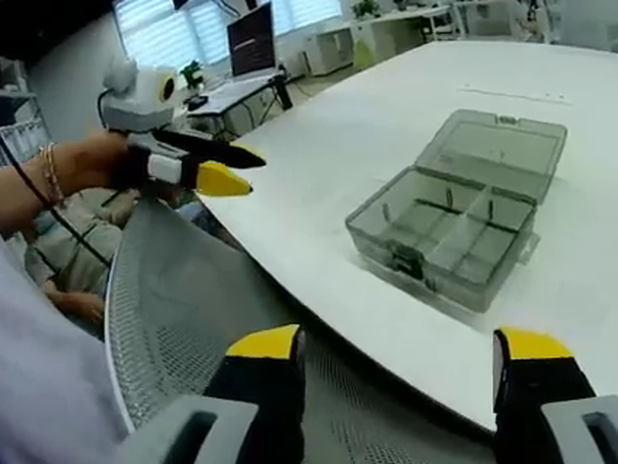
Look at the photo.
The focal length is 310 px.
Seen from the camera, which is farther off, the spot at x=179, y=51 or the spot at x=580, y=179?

spot at x=179, y=51

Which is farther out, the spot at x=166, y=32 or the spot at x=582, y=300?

spot at x=166, y=32

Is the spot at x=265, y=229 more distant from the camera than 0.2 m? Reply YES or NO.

YES

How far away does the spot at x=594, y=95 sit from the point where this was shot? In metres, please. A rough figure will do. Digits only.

0.38

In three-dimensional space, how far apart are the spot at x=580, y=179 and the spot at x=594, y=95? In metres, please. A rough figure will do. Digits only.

0.35

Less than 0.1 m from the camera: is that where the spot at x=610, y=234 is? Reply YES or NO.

NO

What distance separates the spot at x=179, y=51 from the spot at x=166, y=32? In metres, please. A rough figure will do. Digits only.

0.38

